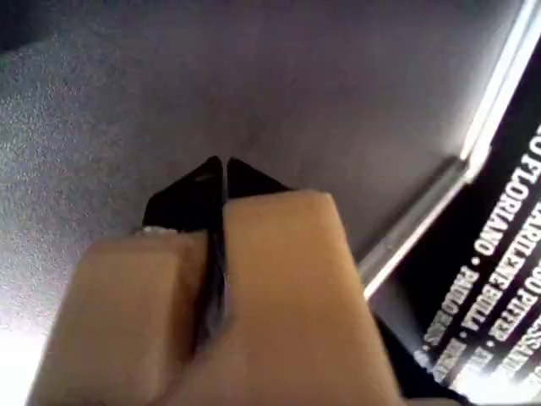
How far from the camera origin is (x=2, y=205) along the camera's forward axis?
7.34 inches
